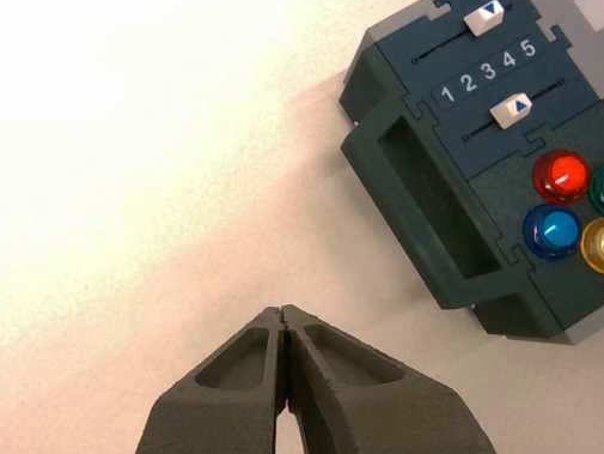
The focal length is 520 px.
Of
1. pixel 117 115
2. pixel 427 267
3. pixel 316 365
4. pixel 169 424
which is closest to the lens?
pixel 169 424

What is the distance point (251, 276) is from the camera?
37.7 cm

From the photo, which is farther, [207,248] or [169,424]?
[207,248]

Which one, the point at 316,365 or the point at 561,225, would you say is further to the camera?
the point at 561,225

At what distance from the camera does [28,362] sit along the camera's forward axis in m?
0.35

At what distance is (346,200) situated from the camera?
39.5 cm

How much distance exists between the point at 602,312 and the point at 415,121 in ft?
0.50

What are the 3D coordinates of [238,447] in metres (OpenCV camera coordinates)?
(-0.009, 0.031, 0.071)

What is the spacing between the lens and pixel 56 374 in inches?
13.67

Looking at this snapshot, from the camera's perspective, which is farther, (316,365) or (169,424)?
(316,365)

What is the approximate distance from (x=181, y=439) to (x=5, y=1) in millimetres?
437

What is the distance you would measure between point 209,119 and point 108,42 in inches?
3.98

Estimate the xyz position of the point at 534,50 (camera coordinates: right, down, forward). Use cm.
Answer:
(14.1, -10.8, 33.5)

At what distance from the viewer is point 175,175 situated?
38.2 cm

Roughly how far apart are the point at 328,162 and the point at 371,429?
13.05 inches

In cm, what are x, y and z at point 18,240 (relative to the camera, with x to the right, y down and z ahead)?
(-20.7, 0.9, 35.9)

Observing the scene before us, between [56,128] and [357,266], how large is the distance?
24.8cm

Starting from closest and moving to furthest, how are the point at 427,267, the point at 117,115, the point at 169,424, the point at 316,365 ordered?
1. the point at 169,424
2. the point at 316,365
3. the point at 427,267
4. the point at 117,115

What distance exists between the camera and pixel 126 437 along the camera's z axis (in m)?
0.35

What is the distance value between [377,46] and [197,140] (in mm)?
147

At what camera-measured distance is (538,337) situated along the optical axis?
315 mm

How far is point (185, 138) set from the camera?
38.8 cm

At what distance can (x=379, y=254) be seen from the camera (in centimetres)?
39.1
